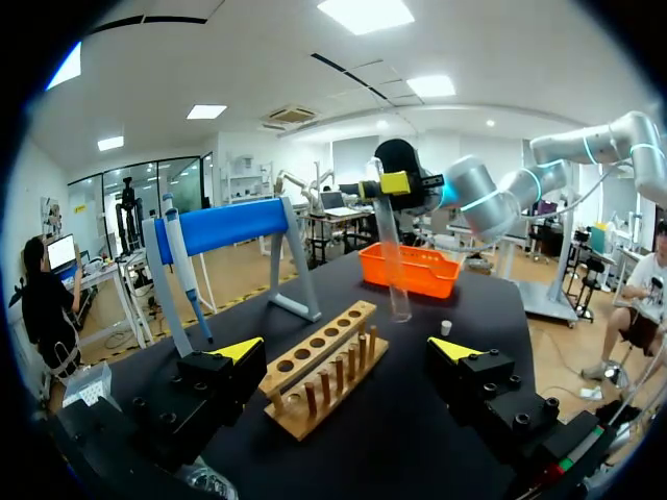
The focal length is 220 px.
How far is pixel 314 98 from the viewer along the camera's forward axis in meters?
2.895

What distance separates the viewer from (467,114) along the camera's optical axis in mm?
2840

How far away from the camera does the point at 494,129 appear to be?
3.222 m

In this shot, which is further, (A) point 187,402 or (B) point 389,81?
(B) point 389,81

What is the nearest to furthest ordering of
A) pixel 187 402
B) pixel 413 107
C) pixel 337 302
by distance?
pixel 187 402
pixel 337 302
pixel 413 107

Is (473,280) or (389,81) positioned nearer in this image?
(473,280)

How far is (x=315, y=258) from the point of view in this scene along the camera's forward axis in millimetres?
2649

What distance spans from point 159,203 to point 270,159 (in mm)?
3006

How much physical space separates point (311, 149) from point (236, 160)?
2.445 meters

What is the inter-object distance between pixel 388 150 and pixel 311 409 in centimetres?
38.9

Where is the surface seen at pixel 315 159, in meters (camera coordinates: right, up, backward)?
(-0.857, 2.951, -5.950)

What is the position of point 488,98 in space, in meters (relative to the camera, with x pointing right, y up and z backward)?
(2.188, 2.482, -2.137)

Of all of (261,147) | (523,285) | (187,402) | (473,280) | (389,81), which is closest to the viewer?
(187,402)

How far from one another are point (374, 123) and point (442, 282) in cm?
473.5

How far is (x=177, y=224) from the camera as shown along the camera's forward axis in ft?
0.794

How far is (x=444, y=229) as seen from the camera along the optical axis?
362.8 cm

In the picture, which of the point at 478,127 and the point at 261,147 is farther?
the point at 261,147

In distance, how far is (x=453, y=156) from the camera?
425.9 cm

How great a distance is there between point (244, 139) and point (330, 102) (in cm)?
229.4

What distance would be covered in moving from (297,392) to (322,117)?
487.2cm

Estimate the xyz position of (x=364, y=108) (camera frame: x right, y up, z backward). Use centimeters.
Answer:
(37.1, 289.2, -347.7)

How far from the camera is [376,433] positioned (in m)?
0.221

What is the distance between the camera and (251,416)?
0.780ft
